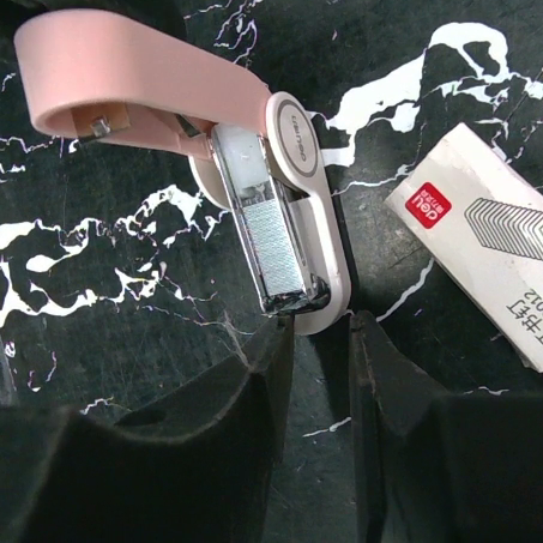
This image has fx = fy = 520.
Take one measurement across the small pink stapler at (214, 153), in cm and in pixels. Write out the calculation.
True span ≈ 9.0 cm
Edges: (43, 15), (344, 258)
Apparent span = √((344 − 43)² + (258 − 15)²) = 387 px
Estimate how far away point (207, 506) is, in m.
0.065
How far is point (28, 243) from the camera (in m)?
0.200
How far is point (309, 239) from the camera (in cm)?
14.4
